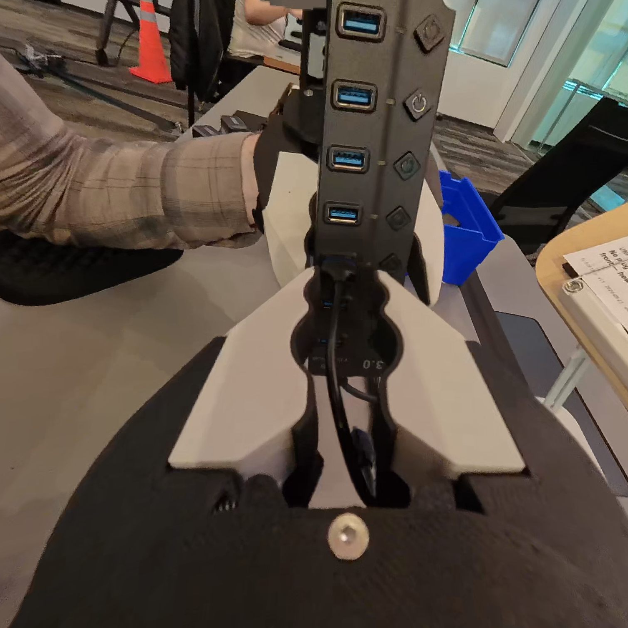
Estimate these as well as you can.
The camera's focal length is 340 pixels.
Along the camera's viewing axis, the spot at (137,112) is 259.4 cm out.
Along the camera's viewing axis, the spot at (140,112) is 259.9 cm out.
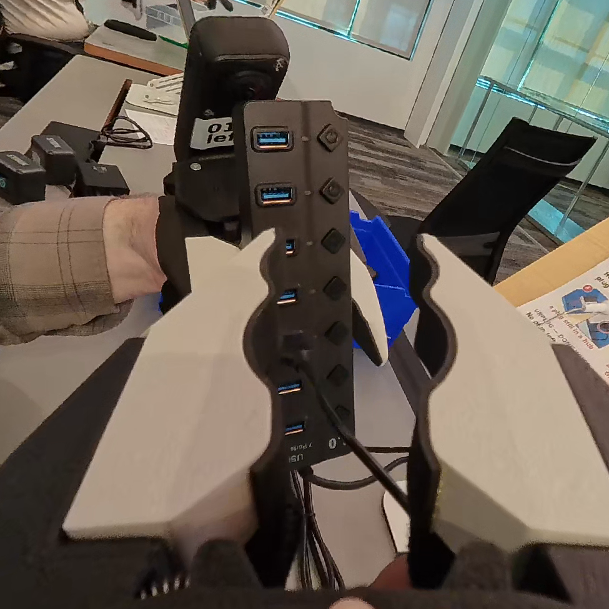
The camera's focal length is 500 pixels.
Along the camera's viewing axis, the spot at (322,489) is 44.0 cm out.
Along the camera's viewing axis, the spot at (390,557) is 40.2 cm out.
